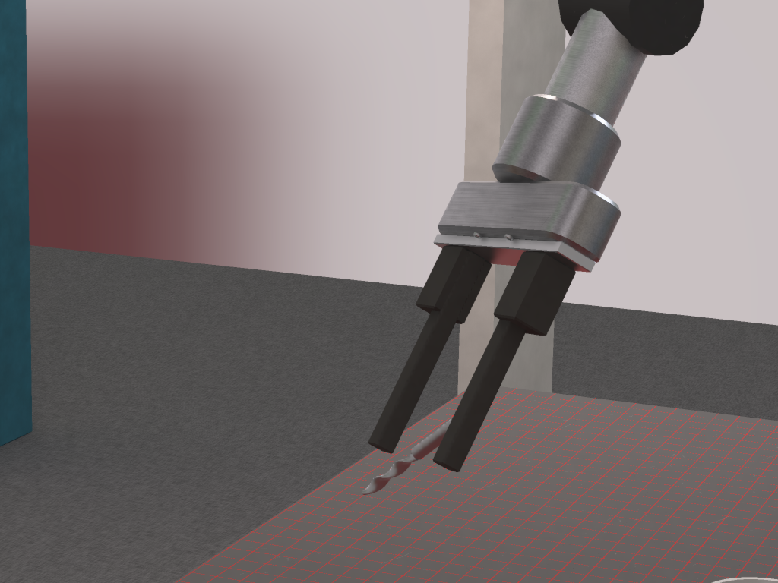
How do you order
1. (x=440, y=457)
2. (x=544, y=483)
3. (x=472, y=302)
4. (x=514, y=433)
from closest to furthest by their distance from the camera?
1. (x=440, y=457)
2. (x=472, y=302)
3. (x=544, y=483)
4. (x=514, y=433)

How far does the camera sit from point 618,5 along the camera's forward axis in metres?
1.082

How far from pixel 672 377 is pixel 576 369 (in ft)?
0.793

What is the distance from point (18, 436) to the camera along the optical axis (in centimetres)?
456.1

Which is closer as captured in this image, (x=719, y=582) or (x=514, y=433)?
(x=719, y=582)

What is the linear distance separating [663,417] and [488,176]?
1.057m

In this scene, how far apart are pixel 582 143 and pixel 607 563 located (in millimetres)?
406

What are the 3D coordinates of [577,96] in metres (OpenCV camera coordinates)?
(0.097, -0.100, 1.084)

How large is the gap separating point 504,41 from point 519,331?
5.632ft

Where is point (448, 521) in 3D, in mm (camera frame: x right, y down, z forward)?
(41, 160, 1465)

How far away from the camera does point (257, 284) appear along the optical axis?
20.275 feet

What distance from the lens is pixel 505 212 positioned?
1.077m

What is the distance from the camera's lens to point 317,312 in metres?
5.834

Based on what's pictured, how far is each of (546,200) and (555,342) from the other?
177.74 inches

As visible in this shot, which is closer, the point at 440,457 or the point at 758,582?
the point at 440,457

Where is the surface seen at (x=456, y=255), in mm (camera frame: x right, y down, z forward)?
(36, -19, 1116)

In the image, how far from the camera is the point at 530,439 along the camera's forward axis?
5.471 feet

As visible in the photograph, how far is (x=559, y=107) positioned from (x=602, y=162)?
36mm

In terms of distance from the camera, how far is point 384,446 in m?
1.100

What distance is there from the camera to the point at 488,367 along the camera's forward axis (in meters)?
1.039

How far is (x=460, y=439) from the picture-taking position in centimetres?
103.4

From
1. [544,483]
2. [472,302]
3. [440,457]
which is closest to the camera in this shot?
[440,457]

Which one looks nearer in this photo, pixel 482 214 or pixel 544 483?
pixel 482 214
